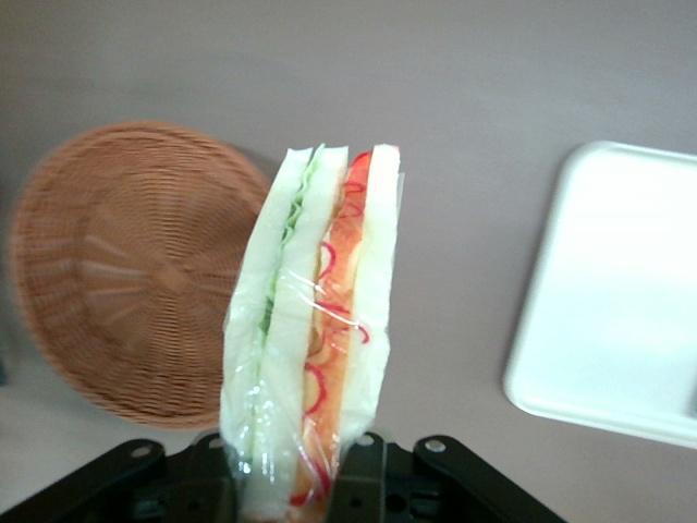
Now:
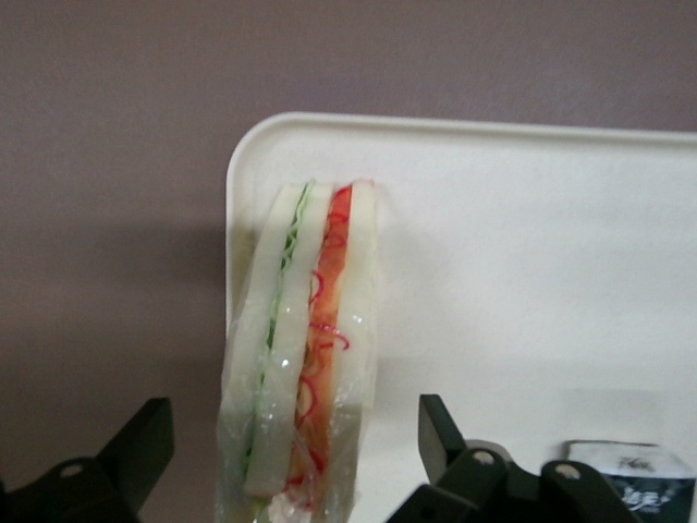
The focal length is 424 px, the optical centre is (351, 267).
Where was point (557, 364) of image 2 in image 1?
out of view
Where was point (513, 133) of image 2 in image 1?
out of view
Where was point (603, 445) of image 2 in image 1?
out of view
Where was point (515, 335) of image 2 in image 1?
out of view
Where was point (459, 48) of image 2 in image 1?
out of view
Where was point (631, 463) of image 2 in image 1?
out of view
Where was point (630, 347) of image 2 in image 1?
out of view
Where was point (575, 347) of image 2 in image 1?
out of view
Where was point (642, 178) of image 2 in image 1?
out of view
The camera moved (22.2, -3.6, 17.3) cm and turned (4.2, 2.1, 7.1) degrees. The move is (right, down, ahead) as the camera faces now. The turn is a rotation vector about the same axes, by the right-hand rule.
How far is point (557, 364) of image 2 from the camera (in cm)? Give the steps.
Match in image 1: out of view, so can't triangulate
Depth ≈ 21.9 cm
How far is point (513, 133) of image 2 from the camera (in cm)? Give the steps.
Match in image 1: out of view, so can't triangulate
Depth ≈ 20.0 cm
